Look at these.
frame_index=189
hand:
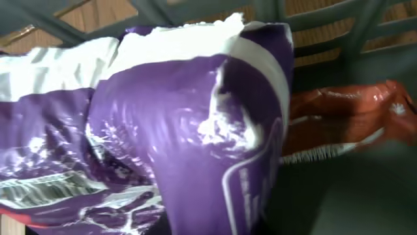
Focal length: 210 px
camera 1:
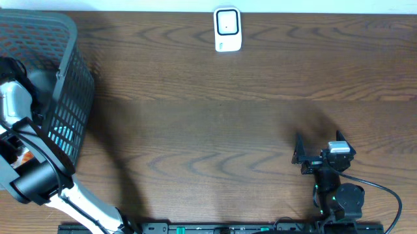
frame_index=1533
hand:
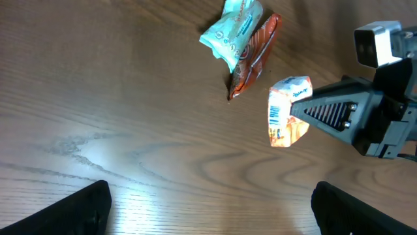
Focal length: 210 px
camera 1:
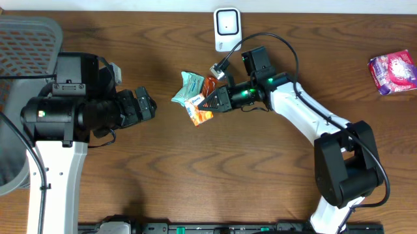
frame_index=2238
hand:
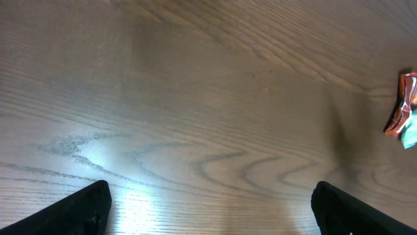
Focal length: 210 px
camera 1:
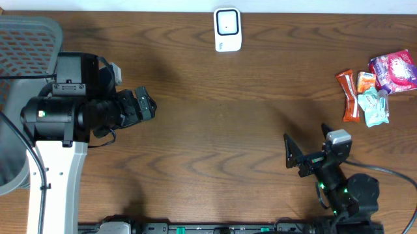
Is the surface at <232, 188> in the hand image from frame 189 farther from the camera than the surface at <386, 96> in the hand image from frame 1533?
Nope

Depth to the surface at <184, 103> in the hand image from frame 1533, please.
0.362 m

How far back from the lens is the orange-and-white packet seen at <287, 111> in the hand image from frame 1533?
0.231 m

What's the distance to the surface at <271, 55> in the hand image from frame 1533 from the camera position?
0.409 m

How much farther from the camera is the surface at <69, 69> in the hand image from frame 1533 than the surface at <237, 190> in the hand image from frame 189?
0.247 m

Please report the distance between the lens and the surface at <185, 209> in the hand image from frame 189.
0.055 m

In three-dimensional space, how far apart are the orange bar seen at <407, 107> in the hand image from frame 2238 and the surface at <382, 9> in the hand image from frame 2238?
0.247 m

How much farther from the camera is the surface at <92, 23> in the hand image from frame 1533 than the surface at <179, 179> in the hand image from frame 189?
0.249 m

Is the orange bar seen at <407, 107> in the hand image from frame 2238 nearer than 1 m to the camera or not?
Yep

